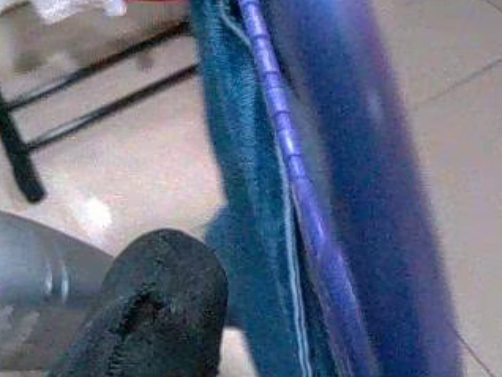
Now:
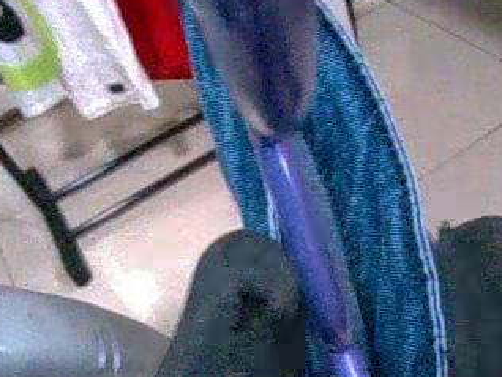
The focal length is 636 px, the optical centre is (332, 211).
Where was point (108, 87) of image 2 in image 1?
out of view
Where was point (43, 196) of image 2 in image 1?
out of view
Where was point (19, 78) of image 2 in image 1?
out of view
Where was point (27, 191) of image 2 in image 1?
out of view
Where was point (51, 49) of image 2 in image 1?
out of view
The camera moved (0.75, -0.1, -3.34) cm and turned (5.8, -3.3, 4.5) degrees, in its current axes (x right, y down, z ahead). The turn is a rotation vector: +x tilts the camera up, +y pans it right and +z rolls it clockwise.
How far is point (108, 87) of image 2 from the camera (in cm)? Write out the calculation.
In image 1: out of view, so can't triangulate
Depth: about 115.7 cm
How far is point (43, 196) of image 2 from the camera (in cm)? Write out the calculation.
In image 1: out of view, so can't triangulate
Depth: about 128.0 cm
